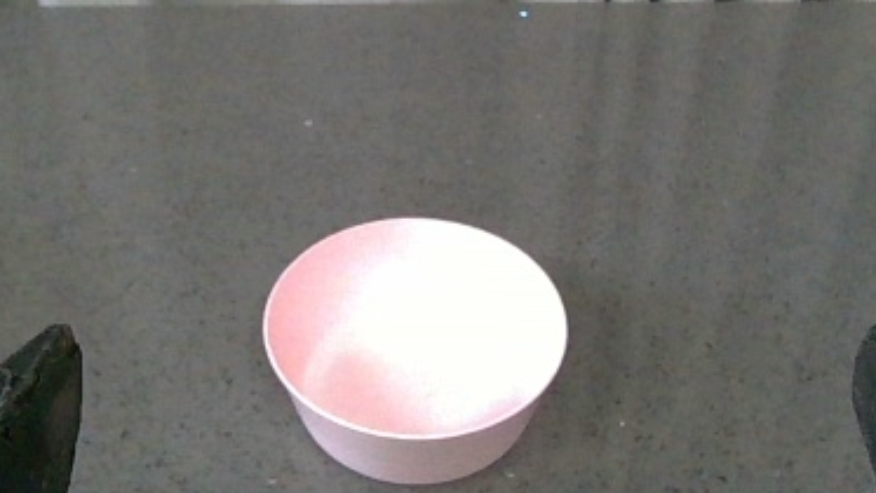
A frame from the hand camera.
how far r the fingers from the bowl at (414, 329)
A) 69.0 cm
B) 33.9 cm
B
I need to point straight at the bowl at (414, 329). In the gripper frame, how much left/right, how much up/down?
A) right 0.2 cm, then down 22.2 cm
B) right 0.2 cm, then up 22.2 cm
A
